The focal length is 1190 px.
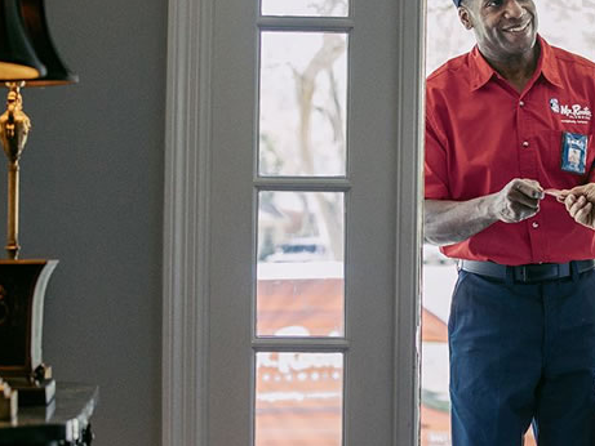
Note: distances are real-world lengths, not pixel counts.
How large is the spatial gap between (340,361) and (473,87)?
105 centimetres

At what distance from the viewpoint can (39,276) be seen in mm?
2398

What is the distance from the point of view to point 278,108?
3.06 m

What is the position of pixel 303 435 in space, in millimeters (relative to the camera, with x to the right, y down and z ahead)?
(18, 545, 3072)

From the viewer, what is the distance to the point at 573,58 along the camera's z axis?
3705 millimetres

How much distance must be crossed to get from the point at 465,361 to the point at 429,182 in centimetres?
56

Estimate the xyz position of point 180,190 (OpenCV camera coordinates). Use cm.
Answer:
(-30, -8, 304)

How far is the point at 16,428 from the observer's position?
2.10 meters

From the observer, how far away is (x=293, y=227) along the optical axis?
10.0ft

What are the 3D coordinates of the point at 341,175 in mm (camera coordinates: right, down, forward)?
(113, -122, 3067)

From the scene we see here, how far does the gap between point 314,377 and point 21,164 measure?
3.02ft

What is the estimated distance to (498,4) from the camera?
11.9 ft

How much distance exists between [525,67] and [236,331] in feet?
4.30

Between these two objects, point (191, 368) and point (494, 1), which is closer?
point (191, 368)

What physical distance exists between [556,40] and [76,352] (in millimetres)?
3234

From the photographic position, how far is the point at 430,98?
364 centimetres

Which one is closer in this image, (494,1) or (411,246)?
(411,246)

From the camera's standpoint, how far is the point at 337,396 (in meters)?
3.08

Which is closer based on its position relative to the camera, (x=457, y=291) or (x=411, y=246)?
(x=411, y=246)

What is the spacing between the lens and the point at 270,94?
306cm

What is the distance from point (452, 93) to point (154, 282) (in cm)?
116
